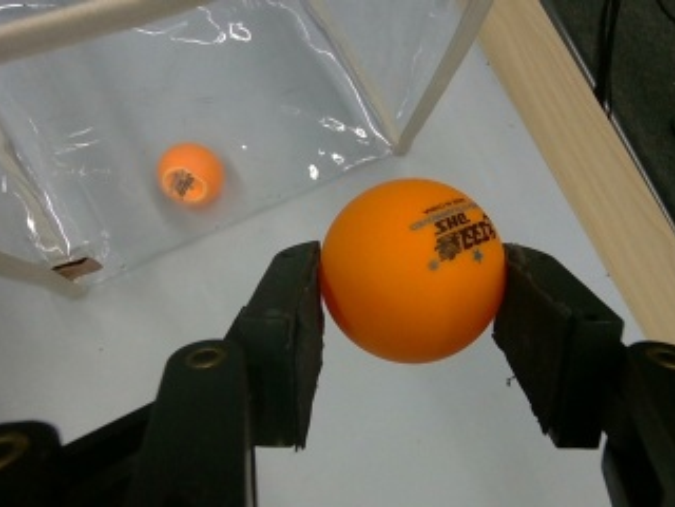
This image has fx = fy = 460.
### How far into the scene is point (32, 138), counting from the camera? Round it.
About 12 inches

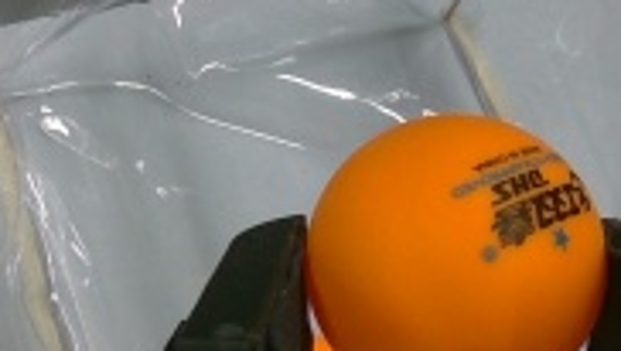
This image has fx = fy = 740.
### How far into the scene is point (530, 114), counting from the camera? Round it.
About 15 inches

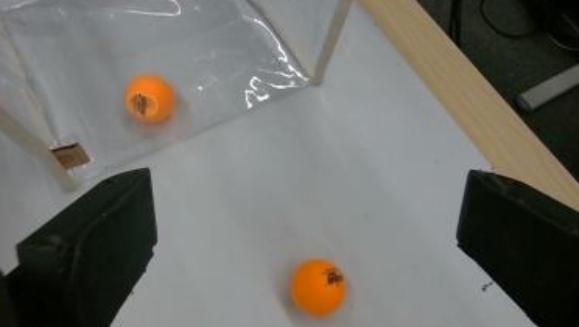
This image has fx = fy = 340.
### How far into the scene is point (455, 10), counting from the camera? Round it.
About 52 inches

